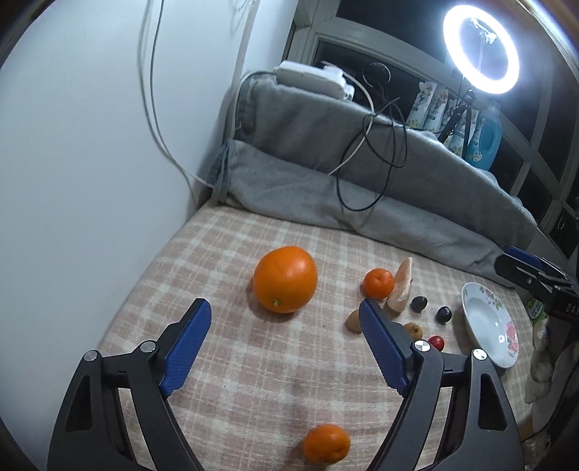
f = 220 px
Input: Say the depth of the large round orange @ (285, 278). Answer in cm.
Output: About 19.7 cm.
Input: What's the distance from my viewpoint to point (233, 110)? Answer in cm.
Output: About 31.6 cm.
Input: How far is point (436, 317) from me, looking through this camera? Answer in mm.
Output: About 258 mm.
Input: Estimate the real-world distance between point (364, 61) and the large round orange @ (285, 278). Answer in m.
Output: About 1.151 m.
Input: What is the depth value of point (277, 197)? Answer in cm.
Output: About 34.8 cm.
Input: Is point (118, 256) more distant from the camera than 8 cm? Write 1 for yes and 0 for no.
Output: 1
